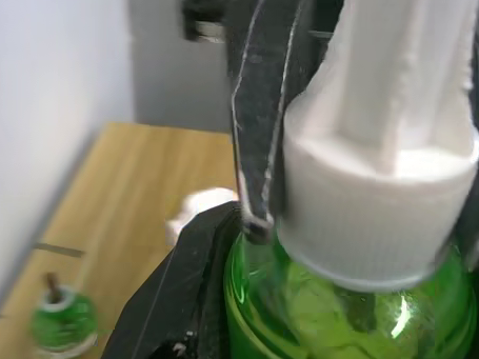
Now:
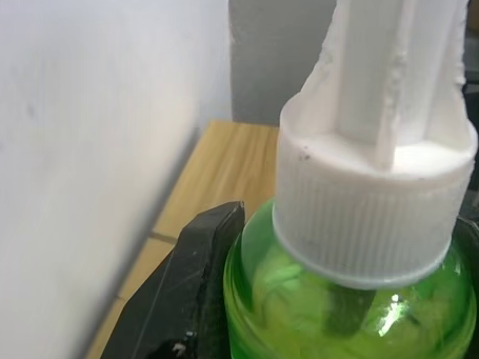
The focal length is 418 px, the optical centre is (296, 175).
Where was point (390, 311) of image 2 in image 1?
moved
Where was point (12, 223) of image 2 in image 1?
out of view
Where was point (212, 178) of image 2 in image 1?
[108, 183]
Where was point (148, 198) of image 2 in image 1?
[36, 206]
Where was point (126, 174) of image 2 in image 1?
[8, 181]
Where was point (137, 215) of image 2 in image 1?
[23, 224]
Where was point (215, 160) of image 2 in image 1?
[112, 164]
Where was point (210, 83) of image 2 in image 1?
[106, 83]
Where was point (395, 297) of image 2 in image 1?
moved
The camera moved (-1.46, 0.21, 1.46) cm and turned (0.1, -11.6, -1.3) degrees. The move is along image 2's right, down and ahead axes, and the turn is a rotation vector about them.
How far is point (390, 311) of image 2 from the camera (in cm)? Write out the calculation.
In image 1: it moved, so can't triangulate
Depth ≈ 6.2 cm
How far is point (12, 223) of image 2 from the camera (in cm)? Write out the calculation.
In image 1: out of view, so can't triangulate
Depth ≈ 23.7 cm
